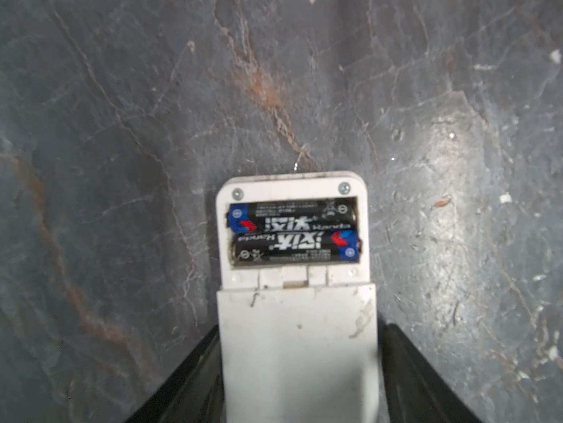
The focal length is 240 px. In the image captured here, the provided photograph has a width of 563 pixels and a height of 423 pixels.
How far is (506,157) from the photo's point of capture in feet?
0.27

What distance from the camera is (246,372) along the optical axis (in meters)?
0.09

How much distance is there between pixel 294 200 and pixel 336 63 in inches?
2.05

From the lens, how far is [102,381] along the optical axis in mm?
111

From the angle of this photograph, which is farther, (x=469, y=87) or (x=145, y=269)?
(x=145, y=269)

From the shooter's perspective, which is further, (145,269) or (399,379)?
(145,269)

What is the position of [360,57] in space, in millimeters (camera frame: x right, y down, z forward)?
(30, -55, 86)

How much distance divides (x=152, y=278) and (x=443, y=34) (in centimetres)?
14.6

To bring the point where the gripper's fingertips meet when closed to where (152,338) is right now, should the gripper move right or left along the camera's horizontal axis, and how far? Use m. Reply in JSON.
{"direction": "left", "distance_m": 0.062}

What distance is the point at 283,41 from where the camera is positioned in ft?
0.29

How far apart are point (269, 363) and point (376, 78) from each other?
0.10 metres

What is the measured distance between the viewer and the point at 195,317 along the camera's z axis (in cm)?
10.4

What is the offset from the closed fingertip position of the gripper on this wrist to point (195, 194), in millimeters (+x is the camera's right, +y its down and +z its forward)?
(-43, -55, 3)

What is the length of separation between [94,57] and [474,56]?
0.15 meters

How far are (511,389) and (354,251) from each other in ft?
0.30

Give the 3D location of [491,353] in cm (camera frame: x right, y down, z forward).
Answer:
(8.8, 5.5, 9.2)

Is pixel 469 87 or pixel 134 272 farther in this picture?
pixel 134 272

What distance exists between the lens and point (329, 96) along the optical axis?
0.09 m

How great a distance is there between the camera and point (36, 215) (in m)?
0.11

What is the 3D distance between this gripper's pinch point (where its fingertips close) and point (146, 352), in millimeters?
67

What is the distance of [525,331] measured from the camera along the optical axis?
0.09m

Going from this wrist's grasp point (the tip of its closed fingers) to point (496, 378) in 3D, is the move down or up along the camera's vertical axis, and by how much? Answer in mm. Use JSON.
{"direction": "down", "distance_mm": 17}

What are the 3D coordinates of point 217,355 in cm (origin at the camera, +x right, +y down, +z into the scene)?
(-2.1, 4.7, 8.6)

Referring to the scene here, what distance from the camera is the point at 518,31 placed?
0.08 meters
